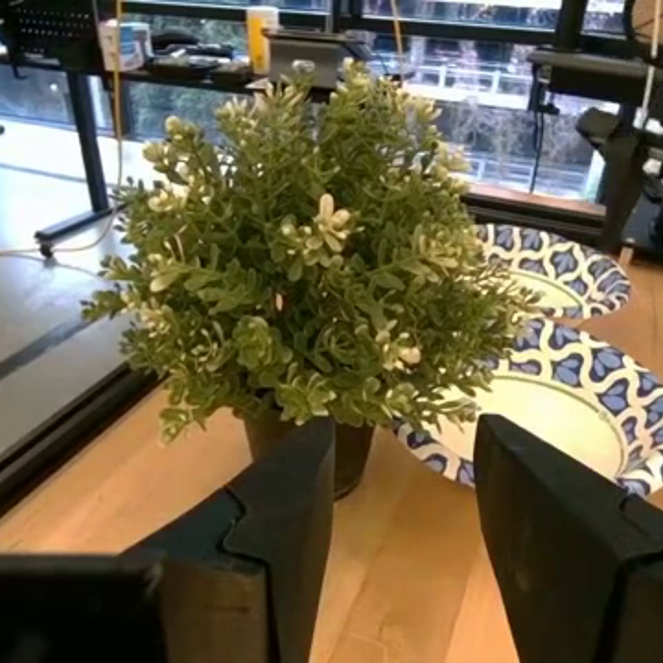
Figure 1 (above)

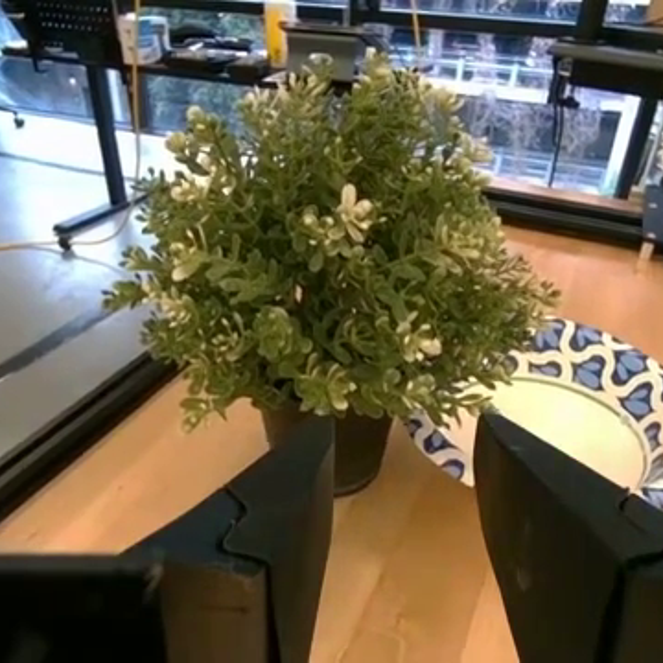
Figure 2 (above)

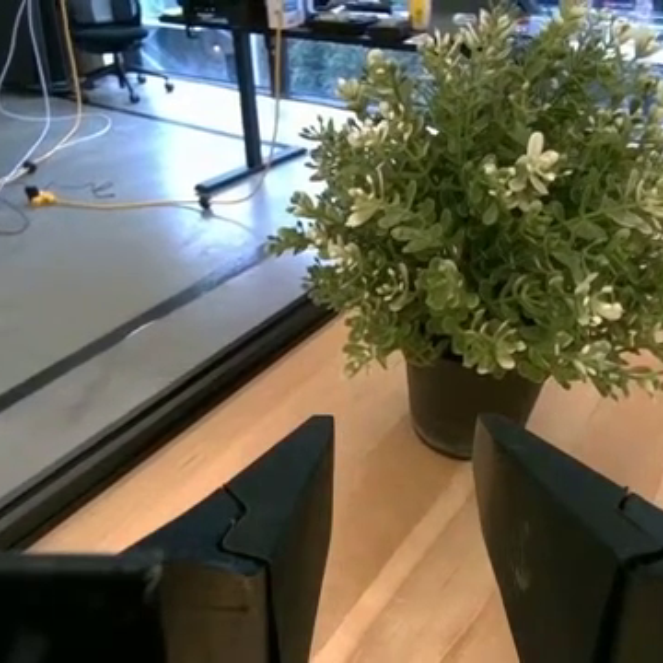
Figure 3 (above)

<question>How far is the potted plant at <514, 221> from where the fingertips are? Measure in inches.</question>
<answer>About 5in</answer>
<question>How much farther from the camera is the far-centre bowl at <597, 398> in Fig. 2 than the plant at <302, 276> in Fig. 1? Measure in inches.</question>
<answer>8in</answer>
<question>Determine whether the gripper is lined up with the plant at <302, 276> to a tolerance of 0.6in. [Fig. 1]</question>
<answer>No</answer>
